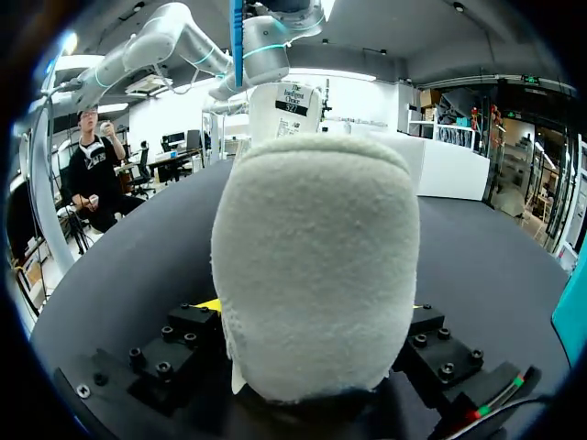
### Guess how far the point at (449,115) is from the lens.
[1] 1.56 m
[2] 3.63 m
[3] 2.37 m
3

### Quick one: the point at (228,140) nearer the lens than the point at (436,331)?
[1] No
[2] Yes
1

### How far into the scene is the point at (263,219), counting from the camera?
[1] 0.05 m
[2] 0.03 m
1

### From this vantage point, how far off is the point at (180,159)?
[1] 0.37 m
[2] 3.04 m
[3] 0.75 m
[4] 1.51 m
4

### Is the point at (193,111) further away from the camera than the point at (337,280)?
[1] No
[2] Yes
2

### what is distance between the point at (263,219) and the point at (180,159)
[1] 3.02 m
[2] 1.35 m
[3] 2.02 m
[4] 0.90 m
3

